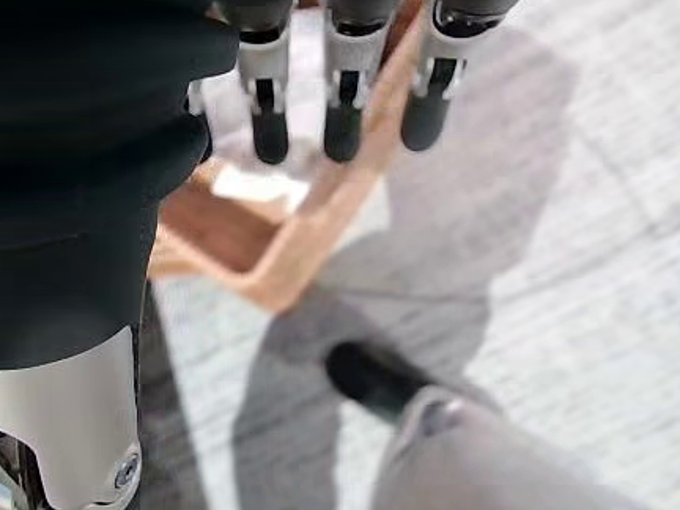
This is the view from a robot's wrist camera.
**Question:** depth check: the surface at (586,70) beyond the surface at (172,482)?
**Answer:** Yes

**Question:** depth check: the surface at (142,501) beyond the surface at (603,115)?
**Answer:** No

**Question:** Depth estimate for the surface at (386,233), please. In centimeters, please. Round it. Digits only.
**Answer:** 60

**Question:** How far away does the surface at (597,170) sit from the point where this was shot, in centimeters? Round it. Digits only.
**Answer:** 62

